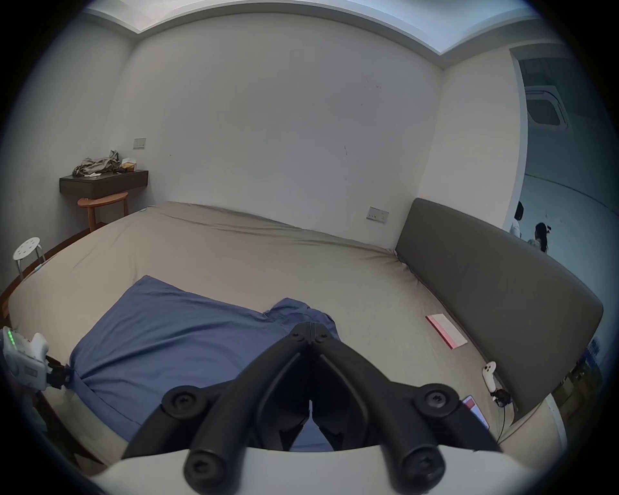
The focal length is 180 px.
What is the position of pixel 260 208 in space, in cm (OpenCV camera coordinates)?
(-36.4, -29.5, 132.8)

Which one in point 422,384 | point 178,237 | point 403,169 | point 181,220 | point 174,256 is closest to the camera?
point 422,384

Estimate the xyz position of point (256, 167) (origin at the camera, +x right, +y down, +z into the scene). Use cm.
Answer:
(-37.6, -57.7, 120.6)

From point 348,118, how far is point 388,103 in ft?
1.211

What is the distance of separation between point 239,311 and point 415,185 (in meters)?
1.505

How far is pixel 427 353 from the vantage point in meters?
0.493

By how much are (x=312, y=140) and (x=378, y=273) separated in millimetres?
986

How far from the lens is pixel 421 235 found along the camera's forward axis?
1.146 m

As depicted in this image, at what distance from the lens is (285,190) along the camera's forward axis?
50.65 inches

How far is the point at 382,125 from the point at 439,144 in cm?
49.5

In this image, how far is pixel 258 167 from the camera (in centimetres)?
120.7

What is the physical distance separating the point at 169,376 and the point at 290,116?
4.775 ft

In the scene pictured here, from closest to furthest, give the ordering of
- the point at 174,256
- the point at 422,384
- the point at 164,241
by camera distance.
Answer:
the point at 422,384, the point at 174,256, the point at 164,241

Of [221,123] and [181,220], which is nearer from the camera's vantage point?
[181,220]

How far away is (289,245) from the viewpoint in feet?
3.395

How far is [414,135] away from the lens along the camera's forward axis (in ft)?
3.693

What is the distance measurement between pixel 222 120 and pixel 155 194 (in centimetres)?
87.4

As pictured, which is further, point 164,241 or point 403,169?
point 403,169

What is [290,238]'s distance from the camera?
3.716 feet

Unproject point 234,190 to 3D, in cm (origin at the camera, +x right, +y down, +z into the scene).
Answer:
(-56.2, -43.3, 126.1)

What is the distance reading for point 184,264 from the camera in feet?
2.010

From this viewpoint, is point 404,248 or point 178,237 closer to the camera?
point 178,237

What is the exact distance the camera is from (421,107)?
3.347 feet
